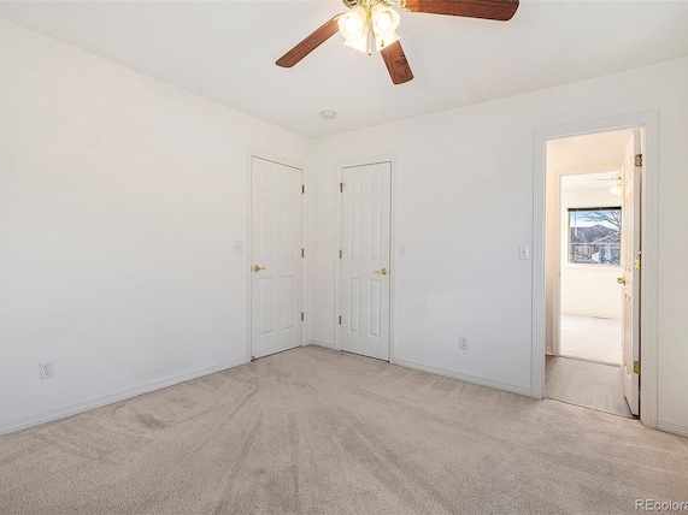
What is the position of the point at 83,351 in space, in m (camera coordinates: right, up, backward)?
(-1.81, -0.66, -2.36)

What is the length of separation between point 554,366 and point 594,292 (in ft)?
11.9

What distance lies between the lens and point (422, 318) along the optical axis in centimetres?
348

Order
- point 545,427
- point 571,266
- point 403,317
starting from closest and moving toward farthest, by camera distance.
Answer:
point 545,427
point 403,317
point 571,266

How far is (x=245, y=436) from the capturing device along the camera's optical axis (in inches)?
83.9

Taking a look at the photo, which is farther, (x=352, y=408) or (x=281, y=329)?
(x=281, y=329)

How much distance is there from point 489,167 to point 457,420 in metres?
2.07

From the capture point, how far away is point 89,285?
2.39 metres

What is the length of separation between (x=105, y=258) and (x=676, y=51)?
160 inches

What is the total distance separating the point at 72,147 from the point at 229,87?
123 centimetres

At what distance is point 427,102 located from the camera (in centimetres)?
316

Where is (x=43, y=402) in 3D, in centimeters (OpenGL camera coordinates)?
(-194, -94, -218)

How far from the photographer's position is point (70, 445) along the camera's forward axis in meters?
1.96

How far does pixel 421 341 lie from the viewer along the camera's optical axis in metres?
3.48

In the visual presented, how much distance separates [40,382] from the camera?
2.17 meters

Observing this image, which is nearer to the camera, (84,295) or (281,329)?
(84,295)

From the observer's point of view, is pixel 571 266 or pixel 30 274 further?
pixel 571 266

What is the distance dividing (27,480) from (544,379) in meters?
3.40

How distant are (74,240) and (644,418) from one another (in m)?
4.06

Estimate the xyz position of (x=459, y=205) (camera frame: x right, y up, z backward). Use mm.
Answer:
(1048, 478, -3271)

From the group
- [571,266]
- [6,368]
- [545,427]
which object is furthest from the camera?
[571,266]

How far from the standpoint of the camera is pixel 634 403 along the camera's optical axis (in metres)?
2.64

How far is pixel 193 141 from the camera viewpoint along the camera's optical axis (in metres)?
3.02
